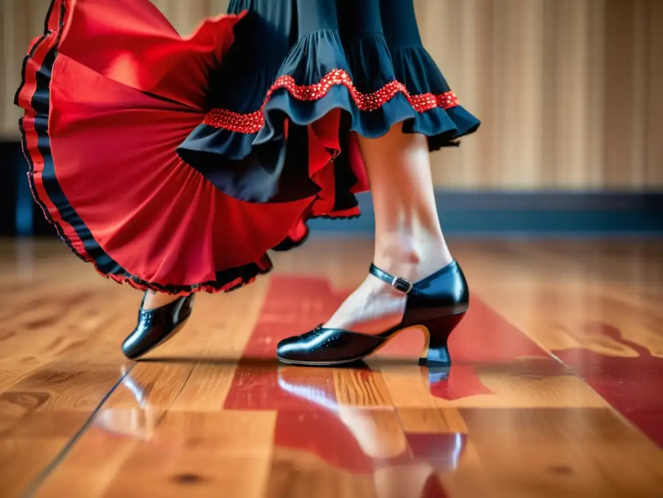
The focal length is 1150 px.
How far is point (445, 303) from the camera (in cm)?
138.8
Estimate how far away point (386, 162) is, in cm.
137.1
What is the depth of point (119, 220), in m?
1.415
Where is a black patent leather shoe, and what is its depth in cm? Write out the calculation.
Position in the image: (419, 312)
Edge pixels: (283, 362), (469, 296)
Size in the image = √((469 - 283)² + (362 - 296)²) = 197 px
True size ≈ 24.0 cm
Distance = focal length · true size / size in the image = 1150 · 24.0 / 197 = 140.1 cm
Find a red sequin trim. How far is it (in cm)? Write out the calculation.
Position in the image: (322, 91)
Edge pixels: (204, 117), (453, 93)
Size in the image = √((453 - 204)² + (117 - 93)²) = 250 px
True size ≈ 28.7 cm
Distance = focal length · true size / size in the image = 1150 · 28.7 / 250 = 132.0 cm
